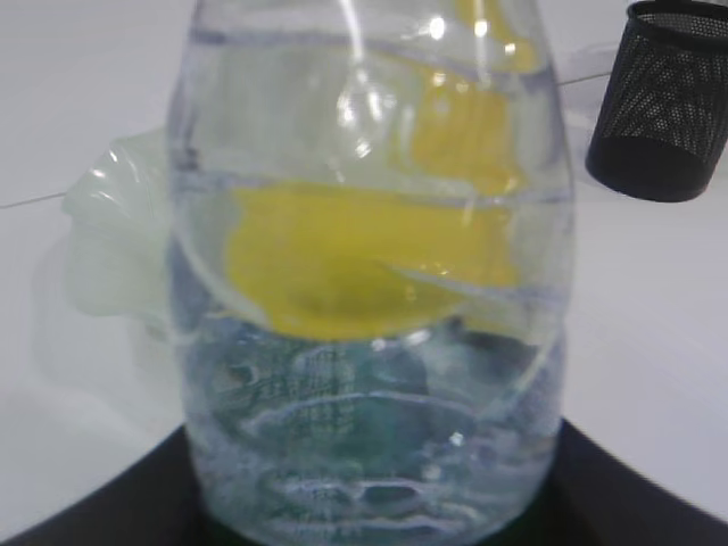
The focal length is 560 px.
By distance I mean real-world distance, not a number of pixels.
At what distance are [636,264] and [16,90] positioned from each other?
0.488m

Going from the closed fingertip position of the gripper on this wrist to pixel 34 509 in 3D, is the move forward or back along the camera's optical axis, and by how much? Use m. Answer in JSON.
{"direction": "forward", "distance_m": 0.075}

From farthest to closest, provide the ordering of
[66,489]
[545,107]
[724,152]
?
[545,107], [724,152], [66,489]

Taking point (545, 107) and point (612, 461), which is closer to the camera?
point (612, 461)

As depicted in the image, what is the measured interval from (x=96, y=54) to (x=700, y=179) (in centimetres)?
52.4

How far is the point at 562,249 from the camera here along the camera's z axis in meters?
0.320

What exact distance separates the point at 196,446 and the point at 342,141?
326 mm

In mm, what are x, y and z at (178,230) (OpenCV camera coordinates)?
(-99, -13, 298)

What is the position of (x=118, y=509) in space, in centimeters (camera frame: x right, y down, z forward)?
(-3.0, 3.1, 6.9)

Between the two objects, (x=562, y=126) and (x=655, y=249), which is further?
(x=562, y=126)

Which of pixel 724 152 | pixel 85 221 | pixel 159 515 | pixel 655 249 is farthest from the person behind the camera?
pixel 724 152

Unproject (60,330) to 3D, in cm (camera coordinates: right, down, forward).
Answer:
(-14.1, 3.5, 26.2)

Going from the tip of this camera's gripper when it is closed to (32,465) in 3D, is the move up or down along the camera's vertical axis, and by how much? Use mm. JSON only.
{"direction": "down", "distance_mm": 46}

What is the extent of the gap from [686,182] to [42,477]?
15.03 inches

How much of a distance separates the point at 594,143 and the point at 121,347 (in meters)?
0.325

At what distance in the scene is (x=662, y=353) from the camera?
262 millimetres

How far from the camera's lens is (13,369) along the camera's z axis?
0.244m

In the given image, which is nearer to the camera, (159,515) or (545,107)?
(159,515)

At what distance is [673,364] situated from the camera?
25.7 centimetres

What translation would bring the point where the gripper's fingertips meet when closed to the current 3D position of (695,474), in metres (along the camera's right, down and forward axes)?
(0.123, 0.052, 0.093)

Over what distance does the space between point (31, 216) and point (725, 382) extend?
1.228 ft

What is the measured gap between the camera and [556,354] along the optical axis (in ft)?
0.847

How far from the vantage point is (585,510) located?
67 millimetres

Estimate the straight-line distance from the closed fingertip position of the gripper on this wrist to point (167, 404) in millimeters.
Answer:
142

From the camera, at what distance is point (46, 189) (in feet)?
1.166

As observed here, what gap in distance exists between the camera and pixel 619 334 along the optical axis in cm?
27.0

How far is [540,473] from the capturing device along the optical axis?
3.12 inches
